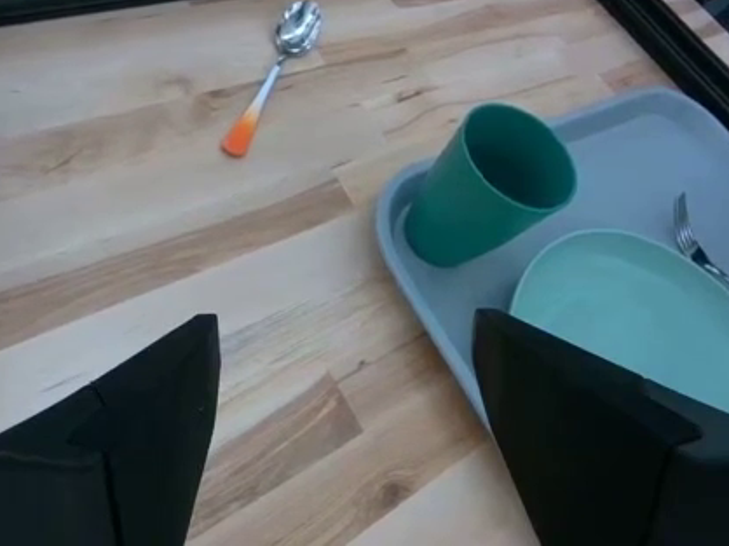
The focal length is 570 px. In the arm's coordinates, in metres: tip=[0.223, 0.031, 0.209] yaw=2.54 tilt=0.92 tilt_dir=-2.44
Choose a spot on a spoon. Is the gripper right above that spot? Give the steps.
Spoon: at (297, 30)
Where the gripper would land: (172, 476)
Offset right in the picture ≈ 0.061 m
Offset up in the picture ≈ 0.342 m
Picture right, in the arm's axes = (cos(yaw), sin(yaw)) = (cos(2.54), sin(2.54)) = (-0.824, 0.566)
Picture up, in the arm's axes = (-sin(yaw), cos(yaw)) = (-0.566, -0.824)
Move = offset right × picture right + offset up × picture up = 0.061 × (-0.824, 0.566) + 0.342 × (-0.566, -0.824) = (-0.244, -0.247) m
Target = tip + move = (0.223, 0.031) + (-0.244, -0.247) = (-0.021, -0.216) m
Distance to move = √((-0.244)² + (-0.247)²) = 0.347 m
Lined up (within 0.02 m)? 0.347 ≥ 0.02, so no
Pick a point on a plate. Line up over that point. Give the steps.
Plate: at (614, 293)
Where the gripper would land: (172, 476)
Offset right in the picture ≈ 0.321 m
Offset up in the picture ≈ 0.142 m
Picture right, in the arm's axes = (cos(yaw), sin(yaw)) = (cos(2.54), sin(2.54)) = (-0.824, 0.566)
Picture up, in the arm's axes = (-sin(yaw), cos(yaw)) = (-0.566, -0.824)
Move = offset right × picture right + offset up × picture up = 0.321 × (-0.824, 0.566) + 0.142 × (-0.566, -0.824) = (-0.345, 0.065) m
Target = tip + move = (0.223, 0.031) + (-0.345, 0.065) = (-0.122, 0.096) m
Distance to move = √((-0.345)² + 0.065²) = 0.351 m
Already lined up (within 0.02 m)? 0.351 ≥ 0.02, so no
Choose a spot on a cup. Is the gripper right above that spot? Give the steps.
Cup: at (506, 150)
Where the gripper would land: (172, 476)
Offset right in the picture ≈ 0.187 m
Offset up in the picture ≈ 0.200 m
Picture right, in the arm's axes = (cos(yaw), sin(yaw)) = (cos(2.54), sin(2.54)) = (-0.824, 0.566)
Picture up, in the arm's axes = (-sin(yaw), cos(yaw)) = (-0.566, -0.824)
Move = offset right × picture right + offset up × picture up = 0.187 × (-0.824, 0.566) + 0.200 × (-0.566, -0.824) = (-0.267, -0.059) m
Target = tip + move = (0.223, 0.031) + (-0.267, -0.059) = (-0.044, -0.028) m
Distance to move = √((-0.267)² + (-0.059)²) = 0.273 m
Lined up (within 0.02 m)? 0.273 ≥ 0.02, so no
